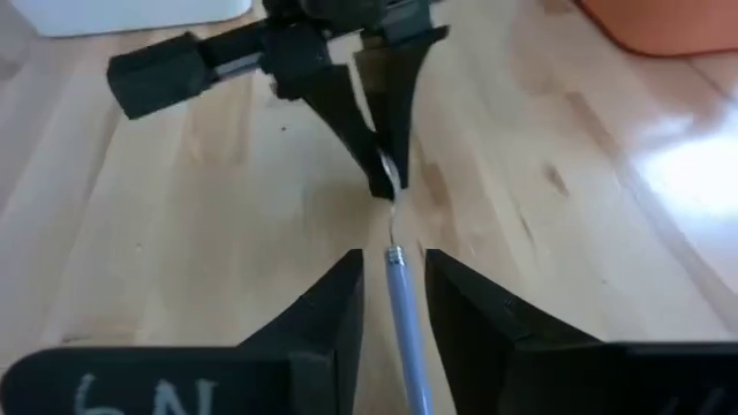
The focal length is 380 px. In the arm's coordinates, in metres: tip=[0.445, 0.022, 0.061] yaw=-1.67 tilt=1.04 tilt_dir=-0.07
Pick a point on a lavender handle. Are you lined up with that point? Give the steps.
Lavender handle: pixel (403, 311)
Going straight down, the gripper lands at: (399, 331)
Error right in the image ≈ 0.001 m
Error up in the image ≈ 0.007 m
Image right, in the arm's axes = (cos(yaw), sin(yaw)) = (cos(-1.67), sin(-1.67)) = (-0.099, -0.995)
Image up, in the arm's axes = (-sin(yaw), cos(yaw)) = (0.995, -0.099)
Move = error right * image right + error up * image up = 0.001 * (-0.099, -0.995) + 0.007 * (0.995, -0.099) = (0.007, -0.002) m
New position = tip + move = (0.445, 0.022) + (0.007, -0.002) = (0.452, 0.020) m
Length of the move = sqrt(0.007^2 + (-0.002)^2) = 0.007 m
Lined up (within 0.02 m)? 0.007 < 0.02, so yes
